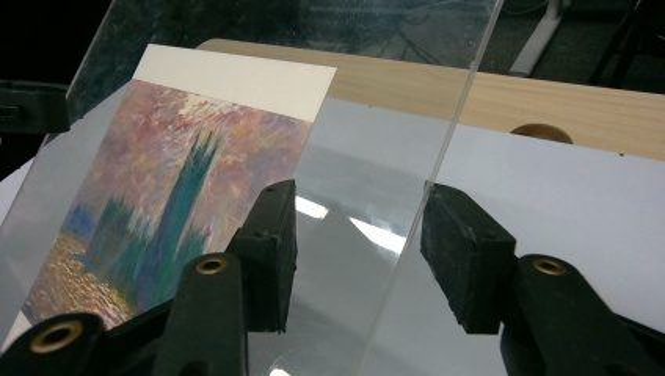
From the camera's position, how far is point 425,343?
198mm

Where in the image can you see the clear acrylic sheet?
(353, 224)

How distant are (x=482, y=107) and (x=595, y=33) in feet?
4.268

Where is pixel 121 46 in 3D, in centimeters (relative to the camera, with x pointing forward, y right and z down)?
(21.5, -13.4, -9.0)

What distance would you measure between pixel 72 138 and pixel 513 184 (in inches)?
11.67

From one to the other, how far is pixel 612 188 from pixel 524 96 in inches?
5.22

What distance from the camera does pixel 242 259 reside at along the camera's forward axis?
0.072m

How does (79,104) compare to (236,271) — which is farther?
(79,104)

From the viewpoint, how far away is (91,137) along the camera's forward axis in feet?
0.688

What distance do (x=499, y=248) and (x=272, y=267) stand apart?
0.047 metres

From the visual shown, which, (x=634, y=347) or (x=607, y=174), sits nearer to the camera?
(x=634, y=347)

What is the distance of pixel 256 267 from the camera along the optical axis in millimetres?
72

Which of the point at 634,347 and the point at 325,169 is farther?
the point at 325,169

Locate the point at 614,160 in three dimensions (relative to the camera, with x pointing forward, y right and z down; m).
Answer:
(0.228, 0.190, -0.018)

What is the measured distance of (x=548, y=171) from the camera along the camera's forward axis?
0.239 meters

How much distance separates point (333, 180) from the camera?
0.439 feet

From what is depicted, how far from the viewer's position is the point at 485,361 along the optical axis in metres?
0.185

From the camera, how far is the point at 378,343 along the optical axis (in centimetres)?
20.4
